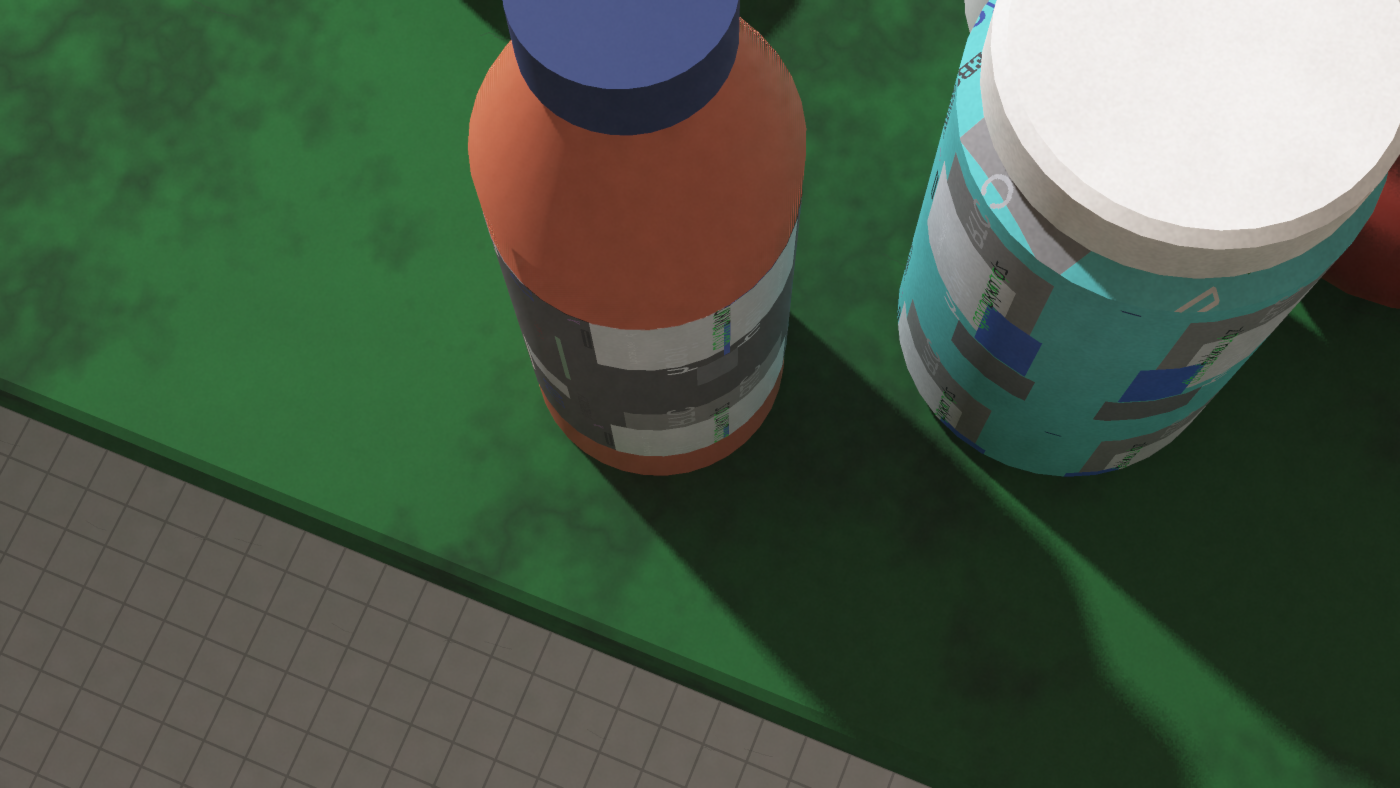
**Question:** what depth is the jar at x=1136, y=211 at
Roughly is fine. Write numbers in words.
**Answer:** twenty-four centimetres

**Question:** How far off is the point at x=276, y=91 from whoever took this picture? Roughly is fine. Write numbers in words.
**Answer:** thirty-eight centimetres

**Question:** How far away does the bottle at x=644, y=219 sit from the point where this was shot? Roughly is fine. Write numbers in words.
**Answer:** twenty-five centimetres

